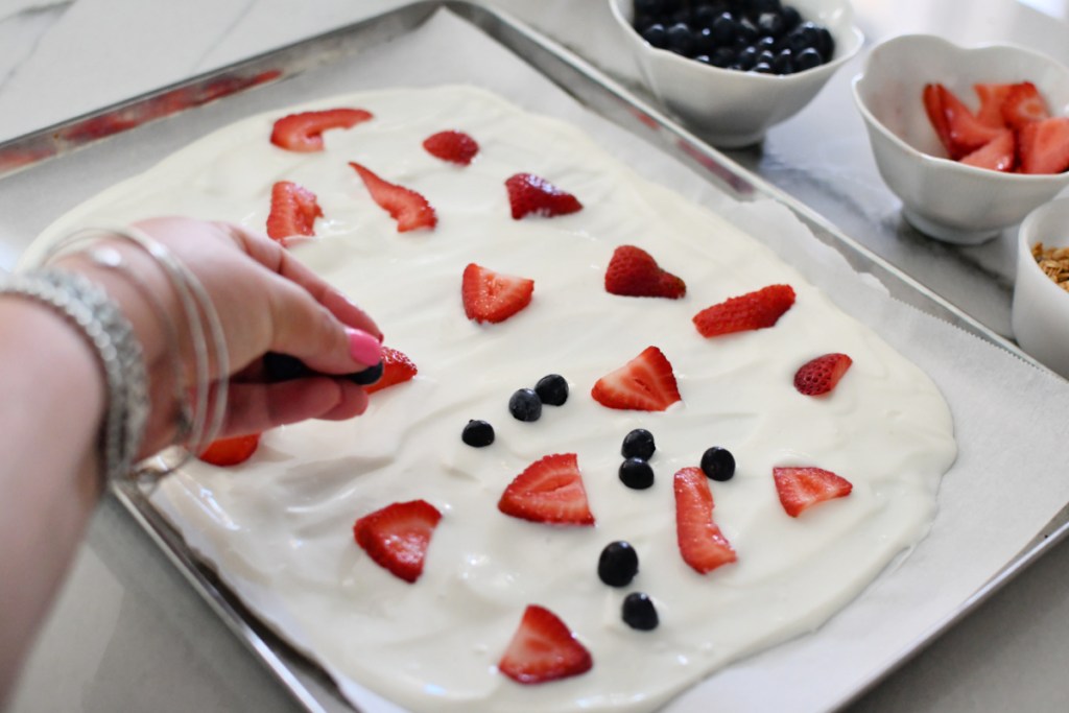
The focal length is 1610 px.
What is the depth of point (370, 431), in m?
0.609
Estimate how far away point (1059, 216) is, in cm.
69.1
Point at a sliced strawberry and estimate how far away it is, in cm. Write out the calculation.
Location: (698, 524)
Opposite edges: (684, 469), (710, 571)
Span in pixels = √((710 - 684)² + (571 - 469)²) = 105 px
Actual span ≈ 3.8 cm
Distance from the camera = focal length × actual span / span in pixels = 1610 × 3.8 / 105 = 58.3 cm
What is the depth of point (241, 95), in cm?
79.4
